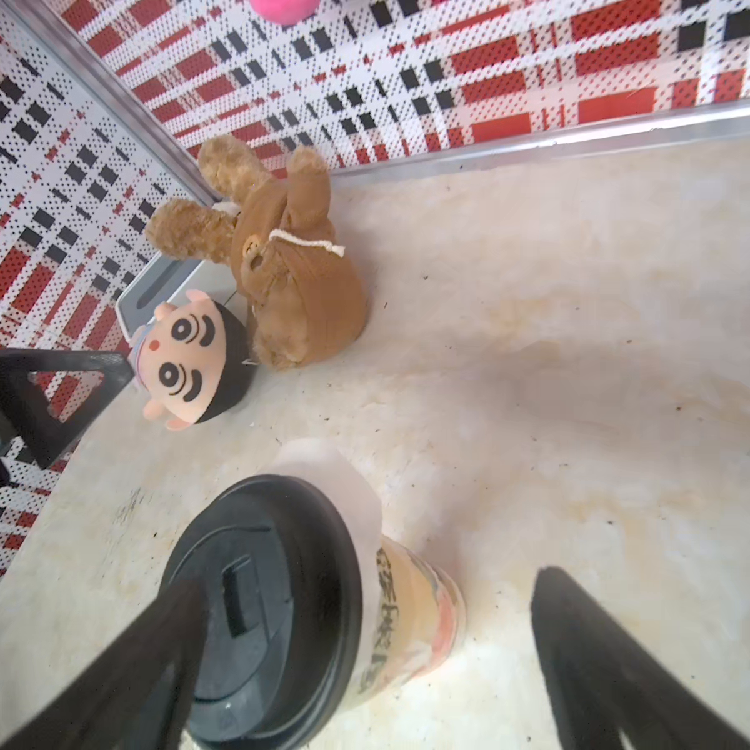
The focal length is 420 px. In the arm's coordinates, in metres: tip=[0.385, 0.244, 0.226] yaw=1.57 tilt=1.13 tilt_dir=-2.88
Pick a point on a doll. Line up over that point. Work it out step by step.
Doll: at (189, 364)
Going straight down, the gripper lands at: (538, 651)
Gap right in the picture ~ -0.267 m
Gap up in the picture ~ 0.227 m
Picture right, in the arm's axes = (cos(yaw), sin(yaw)) = (cos(1.57), sin(1.57)) = (0.001, 1.000)
Picture up, in the arm's axes = (-sin(yaw), cos(yaw)) = (-1.000, 0.001)
Move = gap right * picture right + gap up * picture up = -0.267 * (0.001, 1.000) + 0.227 * (-1.000, 0.001) = (-0.227, -0.267) m
Goal = tip + move = (0.385, 0.244) + (-0.227, -0.267) = (0.158, -0.023) m
Distance to move = sqrt((-0.227)**2 + (-0.267)**2) = 0.350 m
Already lined up (within 0.02 m)? 0.350 >= 0.02, so no
